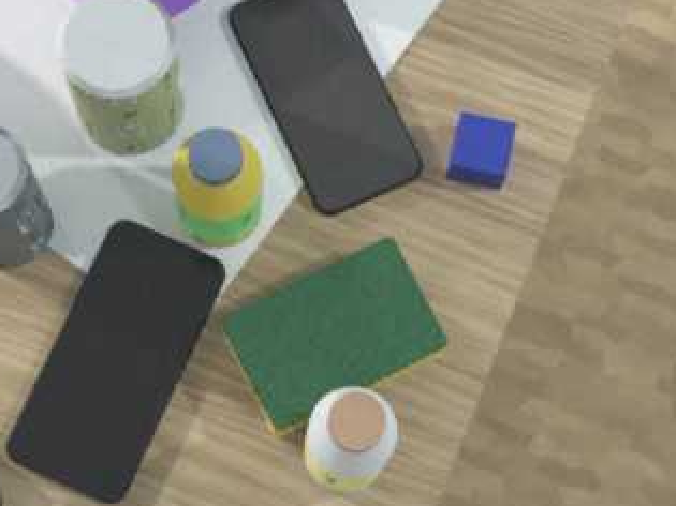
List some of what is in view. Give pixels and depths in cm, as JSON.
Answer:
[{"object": "phone", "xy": [116, 361], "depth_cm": 104.9}]

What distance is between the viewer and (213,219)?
100.4 centimetres

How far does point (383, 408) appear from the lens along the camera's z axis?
917mm

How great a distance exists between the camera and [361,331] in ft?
3.377

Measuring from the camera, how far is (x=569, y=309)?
5.709ft

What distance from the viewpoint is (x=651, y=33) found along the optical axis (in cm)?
180.6

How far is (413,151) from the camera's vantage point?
1084mm

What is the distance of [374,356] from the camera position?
1026 millimetres

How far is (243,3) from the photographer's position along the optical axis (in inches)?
43.33
